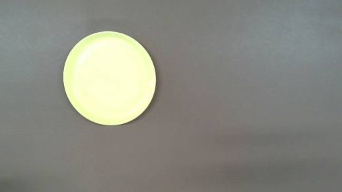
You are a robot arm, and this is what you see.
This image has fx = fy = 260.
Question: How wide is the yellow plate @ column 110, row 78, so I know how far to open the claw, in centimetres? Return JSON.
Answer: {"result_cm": 18.9}

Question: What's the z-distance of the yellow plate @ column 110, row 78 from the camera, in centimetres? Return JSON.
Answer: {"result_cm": 53.1}

